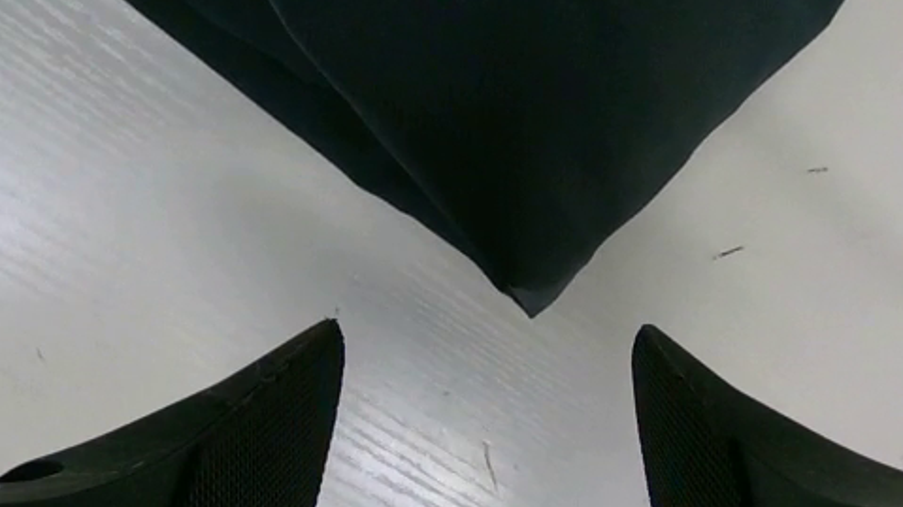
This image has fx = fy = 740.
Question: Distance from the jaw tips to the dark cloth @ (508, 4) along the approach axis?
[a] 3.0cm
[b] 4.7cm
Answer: b

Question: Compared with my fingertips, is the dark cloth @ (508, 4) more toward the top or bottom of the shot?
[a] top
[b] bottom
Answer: a

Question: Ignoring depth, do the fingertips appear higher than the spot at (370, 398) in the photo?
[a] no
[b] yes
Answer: b

